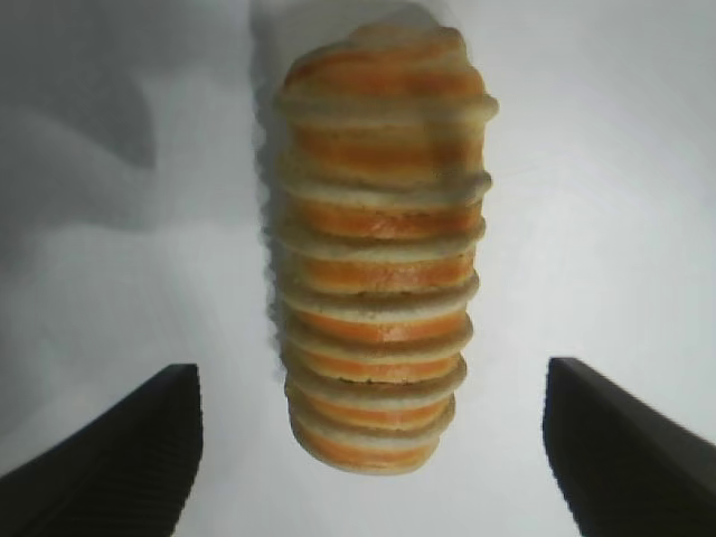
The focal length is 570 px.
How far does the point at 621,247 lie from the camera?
0.672 feet

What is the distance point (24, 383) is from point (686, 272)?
0.245 metres

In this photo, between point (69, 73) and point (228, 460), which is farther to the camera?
point (228, 460)

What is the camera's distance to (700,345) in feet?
0.730

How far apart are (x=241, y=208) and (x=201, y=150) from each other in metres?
0.022

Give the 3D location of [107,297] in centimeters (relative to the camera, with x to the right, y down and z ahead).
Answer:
(-8.8, 1.4, 20.1)

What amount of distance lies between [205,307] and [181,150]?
5.5cm

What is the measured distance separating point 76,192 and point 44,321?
0.050m

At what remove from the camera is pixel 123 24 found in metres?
0.174

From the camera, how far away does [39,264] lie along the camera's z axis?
0.197m

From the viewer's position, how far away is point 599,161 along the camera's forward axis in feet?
0.623

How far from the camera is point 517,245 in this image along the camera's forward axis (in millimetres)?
199

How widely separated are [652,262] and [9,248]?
22.4 centimetres

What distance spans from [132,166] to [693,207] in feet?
0.623

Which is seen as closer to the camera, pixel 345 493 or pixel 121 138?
pixel 121 138

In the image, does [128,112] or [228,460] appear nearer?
[128,112]

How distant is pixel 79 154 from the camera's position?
18.6cm

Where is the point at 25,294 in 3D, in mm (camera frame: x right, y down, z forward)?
(-116, 13, 200)

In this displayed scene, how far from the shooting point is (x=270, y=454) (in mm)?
229

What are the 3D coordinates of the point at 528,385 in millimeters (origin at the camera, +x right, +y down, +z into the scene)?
(64, 50, 222)

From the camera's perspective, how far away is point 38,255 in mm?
196
